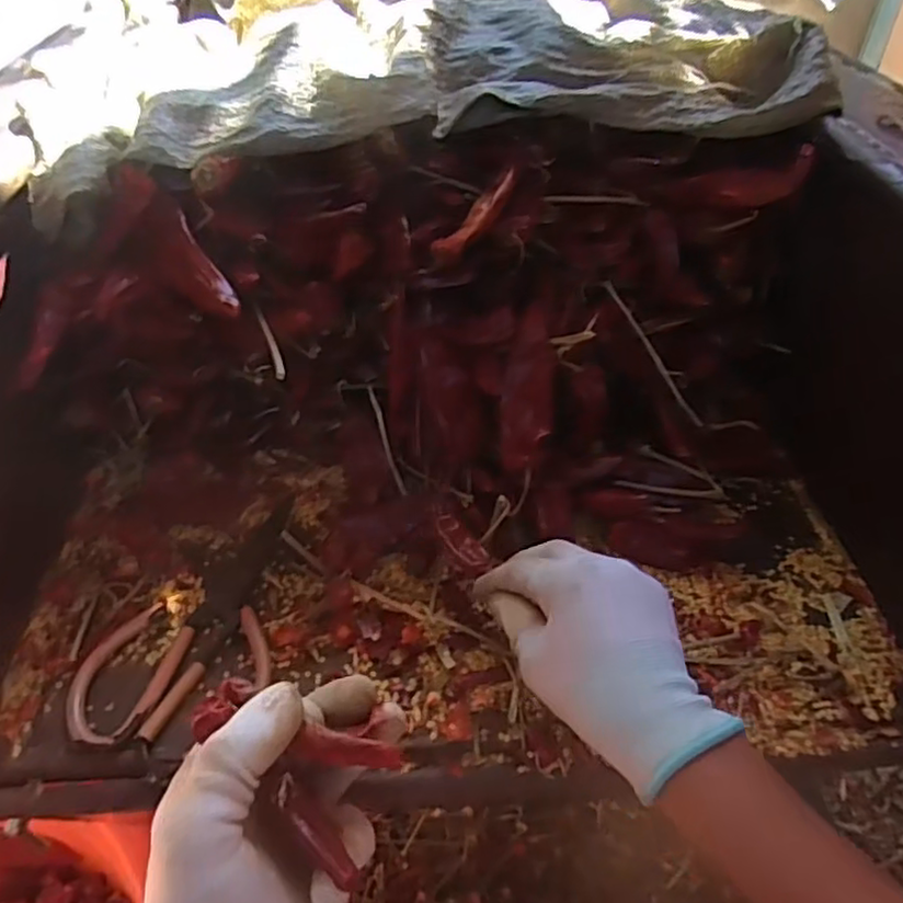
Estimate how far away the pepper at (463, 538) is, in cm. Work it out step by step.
Endpoints: (436, 516), (485, 568)
Real size ≈ 4.5 cm
Size in pixels = √((485 - 436)² + (568 - 516)²) = 71 px
Focal length ≈ 720 px
Depth = focal length × real size / size in pixels = 720 × 4.5 / 71 = 45.6 cm
